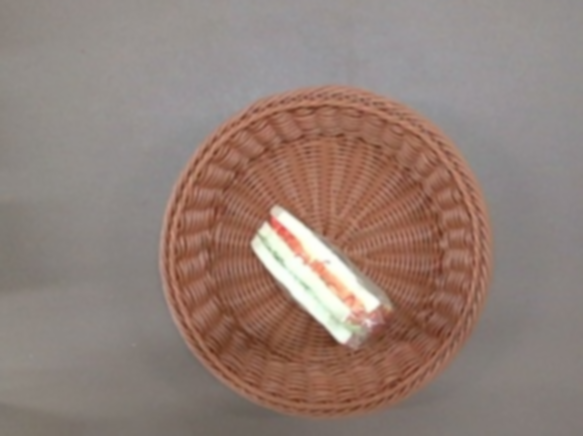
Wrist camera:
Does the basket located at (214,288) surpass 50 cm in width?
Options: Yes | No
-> No
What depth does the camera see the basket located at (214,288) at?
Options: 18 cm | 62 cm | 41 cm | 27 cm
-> 62 cm
